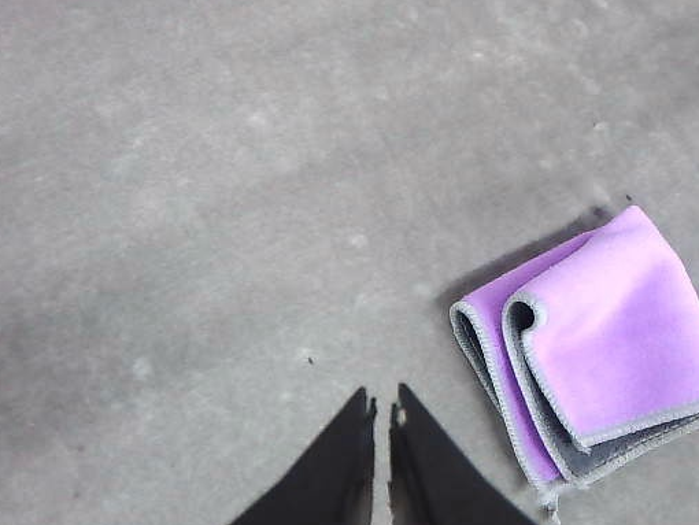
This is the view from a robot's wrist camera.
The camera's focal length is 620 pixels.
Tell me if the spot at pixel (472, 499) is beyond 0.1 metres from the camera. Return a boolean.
False
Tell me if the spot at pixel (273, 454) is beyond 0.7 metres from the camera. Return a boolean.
False
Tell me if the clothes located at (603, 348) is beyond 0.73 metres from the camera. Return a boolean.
False
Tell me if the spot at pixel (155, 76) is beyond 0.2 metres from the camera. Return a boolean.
True
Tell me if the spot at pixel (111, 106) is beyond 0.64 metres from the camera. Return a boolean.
False
